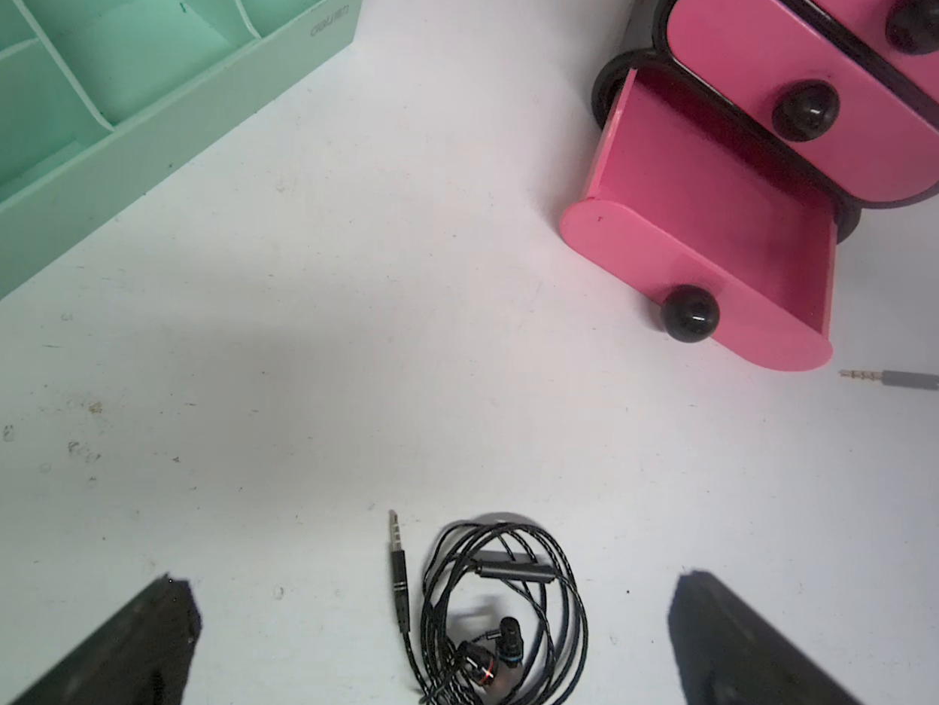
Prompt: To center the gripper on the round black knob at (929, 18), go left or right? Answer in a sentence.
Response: To reach the round black knob at (929, 18), the hand has to go right.

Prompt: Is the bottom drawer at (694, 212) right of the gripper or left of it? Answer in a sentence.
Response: Compared with the jaws, the bottom drawer at (694, 212) is off to the right.

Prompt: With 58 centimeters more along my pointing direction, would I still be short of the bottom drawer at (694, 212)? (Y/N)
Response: N

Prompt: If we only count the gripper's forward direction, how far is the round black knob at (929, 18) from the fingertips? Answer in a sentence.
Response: Along the tool axis, the round black knob at (929, 18) sits beyond the tool tip by 18.8 centimeters.

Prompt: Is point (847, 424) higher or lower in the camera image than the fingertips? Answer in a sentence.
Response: In the camera image, point (847, 424) appears higher than the fingertips.

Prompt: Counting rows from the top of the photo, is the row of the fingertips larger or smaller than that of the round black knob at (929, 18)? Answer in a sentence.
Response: The row number is larger for the fingertips.

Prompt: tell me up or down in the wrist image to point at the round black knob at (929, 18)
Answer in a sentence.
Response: In my own camera frame, to point at the round black knob at (929, 18) I have to go up.

